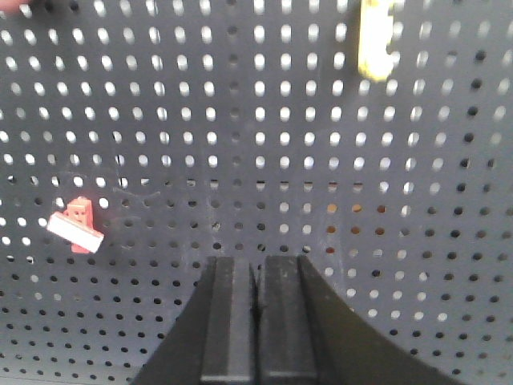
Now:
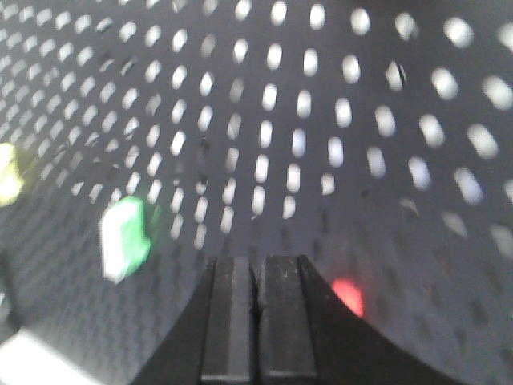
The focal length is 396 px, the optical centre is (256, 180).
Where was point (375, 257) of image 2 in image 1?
[84, 146]
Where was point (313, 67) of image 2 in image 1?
[8, 38]
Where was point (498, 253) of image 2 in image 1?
[137, 120]
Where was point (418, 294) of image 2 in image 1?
[113, 159]
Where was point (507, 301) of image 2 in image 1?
[152, 145]
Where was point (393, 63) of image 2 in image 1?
[49, 27]
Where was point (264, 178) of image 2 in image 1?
[3, 117]
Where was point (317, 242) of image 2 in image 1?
[49, 149]
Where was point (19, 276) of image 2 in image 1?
out of view
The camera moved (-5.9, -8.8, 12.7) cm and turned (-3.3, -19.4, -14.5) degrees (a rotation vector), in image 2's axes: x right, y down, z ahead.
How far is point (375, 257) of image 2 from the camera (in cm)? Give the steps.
In image 1: (84, 146)
Lens distortion: small
With the camera's turn undone = (84, 146) rotated by (3.3, 19.4, 14.5) degrees = (241, 103)
Parallax in y = 103 - 257 = -154 px
Pixels from centre = 103 - 180 = -77 px
Depth = (focal length × move down - pixels from centre × move ahead) / parallax = (396 × (-8.8) - (-77) × 12.7) / (-154) = (-3484.8 - (-977.9)) / (-154) = -2506.9 / (-154) = 16.3 cm
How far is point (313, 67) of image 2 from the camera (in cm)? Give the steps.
In image 1: (8, 38)
Lens distortion: small
With the camera's turn undone = (8, 38) rotated by (3.3, 19.4, 14.5) degrees = (202, -6)
Parallax in x = 202 - 313 = -111 px
Pixels from centre = 202 - 256 = -54 px
Depth = (focal length × move right - pixels from centre × move ahead) / parallax = (396 × (-5.9) - (-54) × 12.7) / (-111) = (-2336.4 - (-685.8)) / (-111) = -1650.6 / (-111) = 14.9 cm
